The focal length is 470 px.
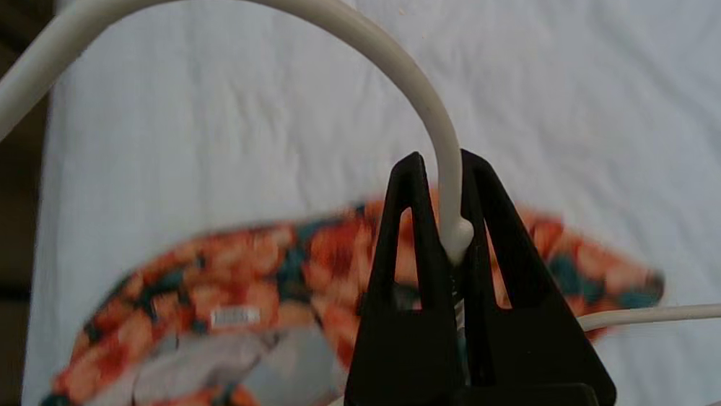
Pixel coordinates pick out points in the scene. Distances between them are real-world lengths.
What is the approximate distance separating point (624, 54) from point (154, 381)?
680 millimetres

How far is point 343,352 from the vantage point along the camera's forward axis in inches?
19.30

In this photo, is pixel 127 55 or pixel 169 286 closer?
pixel 169 286

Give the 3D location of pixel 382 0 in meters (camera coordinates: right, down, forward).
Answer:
(0.032, -0.294, 0.666)

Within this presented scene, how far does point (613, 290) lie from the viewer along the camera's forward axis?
0.48m

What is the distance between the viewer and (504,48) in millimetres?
607

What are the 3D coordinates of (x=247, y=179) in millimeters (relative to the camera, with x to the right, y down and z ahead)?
(-142, -30, 609)

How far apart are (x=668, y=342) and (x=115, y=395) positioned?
22.85 inches

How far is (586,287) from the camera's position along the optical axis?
0.49 m

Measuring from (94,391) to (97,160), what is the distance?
30.0 centimetres

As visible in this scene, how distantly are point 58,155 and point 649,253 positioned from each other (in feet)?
2.51

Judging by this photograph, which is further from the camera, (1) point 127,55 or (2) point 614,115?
(1) point 127,55

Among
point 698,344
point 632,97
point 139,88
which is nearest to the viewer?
point 698,344

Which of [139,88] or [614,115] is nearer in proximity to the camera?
[614,115]

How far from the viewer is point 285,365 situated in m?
0.51

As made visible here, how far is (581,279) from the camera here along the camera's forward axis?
48.9cm

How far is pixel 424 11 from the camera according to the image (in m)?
0.65

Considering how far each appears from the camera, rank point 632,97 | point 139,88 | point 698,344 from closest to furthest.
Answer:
point 698,344
point 632,97
point 139,88

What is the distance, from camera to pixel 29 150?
1321 mm

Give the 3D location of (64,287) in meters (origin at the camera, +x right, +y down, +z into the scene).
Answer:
(-0.354, 0.102, 0.590)

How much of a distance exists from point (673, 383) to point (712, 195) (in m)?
0.22

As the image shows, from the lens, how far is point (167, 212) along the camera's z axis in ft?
2.00

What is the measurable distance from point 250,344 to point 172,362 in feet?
0.28
